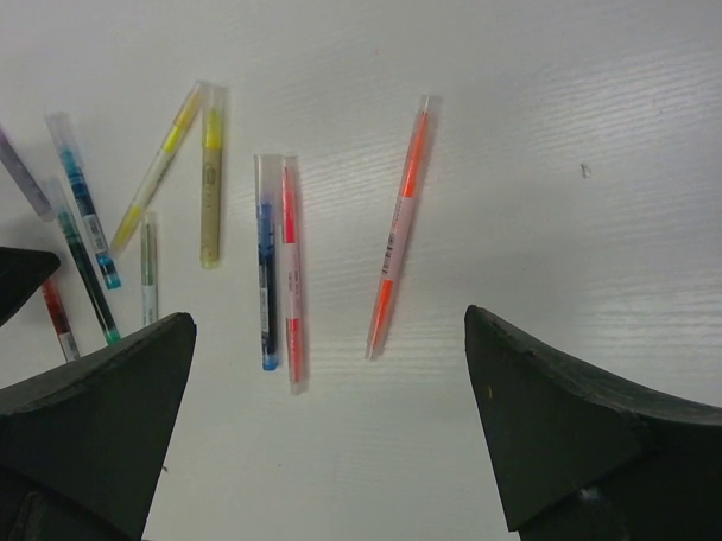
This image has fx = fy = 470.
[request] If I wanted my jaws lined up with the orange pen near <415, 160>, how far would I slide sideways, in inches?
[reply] right by 1.7 in
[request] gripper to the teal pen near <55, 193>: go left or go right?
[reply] left
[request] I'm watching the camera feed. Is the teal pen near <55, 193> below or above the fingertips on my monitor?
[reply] above
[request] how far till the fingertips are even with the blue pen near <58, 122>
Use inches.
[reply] about 9.0 in
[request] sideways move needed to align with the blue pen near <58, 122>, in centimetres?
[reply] left by 21.3 cm
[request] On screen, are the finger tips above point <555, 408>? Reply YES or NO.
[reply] YES
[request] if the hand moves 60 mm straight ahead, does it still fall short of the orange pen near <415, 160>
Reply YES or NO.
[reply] YES
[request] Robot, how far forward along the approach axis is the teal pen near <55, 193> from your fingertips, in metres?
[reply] about 0.198 m
